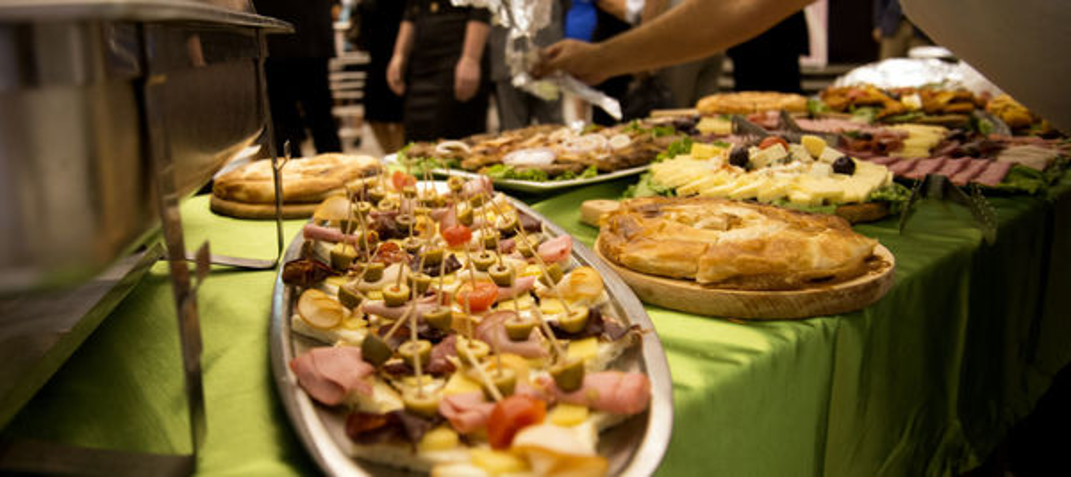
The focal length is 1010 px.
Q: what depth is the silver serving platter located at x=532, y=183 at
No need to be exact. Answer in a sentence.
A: It's roughly 140 centimetres from the lens.
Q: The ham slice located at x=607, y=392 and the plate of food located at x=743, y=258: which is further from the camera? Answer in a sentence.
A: The plate of food, it's more distant.
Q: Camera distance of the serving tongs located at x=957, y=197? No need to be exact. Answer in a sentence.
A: The depth is 120 centimetres.
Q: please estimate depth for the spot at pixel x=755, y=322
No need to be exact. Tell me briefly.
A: Roughly 96 centimetres.
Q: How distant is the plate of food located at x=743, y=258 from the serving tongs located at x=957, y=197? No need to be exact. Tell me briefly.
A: About 38 centimetres, straight-line.
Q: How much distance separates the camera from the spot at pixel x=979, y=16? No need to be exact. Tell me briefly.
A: Depth: 117 centimetres.
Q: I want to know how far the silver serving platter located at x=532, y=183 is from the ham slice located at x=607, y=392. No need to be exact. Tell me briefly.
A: About 68 centimetres, straight-line.
